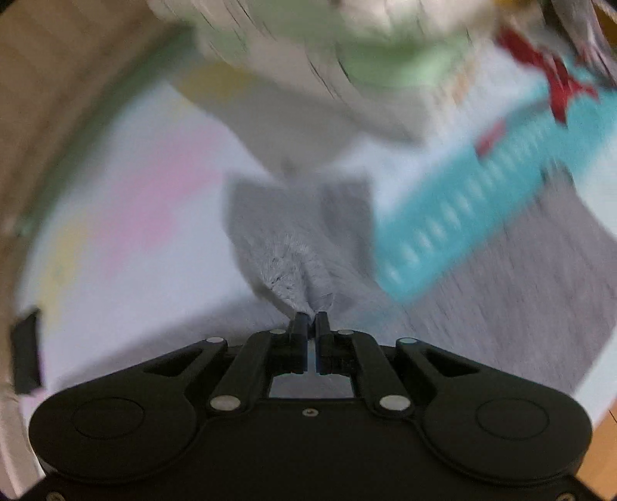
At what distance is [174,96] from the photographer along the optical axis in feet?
1.630

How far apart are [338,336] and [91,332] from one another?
0.492m

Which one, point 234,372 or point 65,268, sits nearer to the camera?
point 234,372

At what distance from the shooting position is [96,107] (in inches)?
27.47

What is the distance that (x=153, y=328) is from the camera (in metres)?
0.322

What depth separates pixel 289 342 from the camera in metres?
0.101

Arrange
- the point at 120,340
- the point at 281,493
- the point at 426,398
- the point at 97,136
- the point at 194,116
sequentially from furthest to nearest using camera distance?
the point at 97,136
the point at 194,116
the point at 120,340
the point at 426,398
the point at 281,493

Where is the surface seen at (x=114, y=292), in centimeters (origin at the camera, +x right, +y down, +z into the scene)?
(-31.4, 5.6, 37.8)

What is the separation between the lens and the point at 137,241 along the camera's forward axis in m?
0.386

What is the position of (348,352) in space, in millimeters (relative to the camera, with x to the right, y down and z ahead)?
(12, 33, 96)

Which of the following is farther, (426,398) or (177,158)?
(177,158)

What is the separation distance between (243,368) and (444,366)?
5.9 cm

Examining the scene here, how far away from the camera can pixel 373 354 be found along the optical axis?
8.2cm

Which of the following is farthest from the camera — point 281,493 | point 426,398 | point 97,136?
point 97,136

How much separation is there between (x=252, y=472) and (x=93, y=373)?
19.74 inches

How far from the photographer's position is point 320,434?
4.9 cm

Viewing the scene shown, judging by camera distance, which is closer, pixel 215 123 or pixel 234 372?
pixel 234 372

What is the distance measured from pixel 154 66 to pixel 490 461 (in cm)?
100.9

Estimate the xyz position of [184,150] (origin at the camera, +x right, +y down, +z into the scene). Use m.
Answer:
(-0.204, -0.171, 0.407)

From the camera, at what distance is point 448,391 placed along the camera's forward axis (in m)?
0.058

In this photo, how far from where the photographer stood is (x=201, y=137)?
40.2 centimetres

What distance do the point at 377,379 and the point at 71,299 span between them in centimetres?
64.2

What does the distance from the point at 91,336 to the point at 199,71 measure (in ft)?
1.874
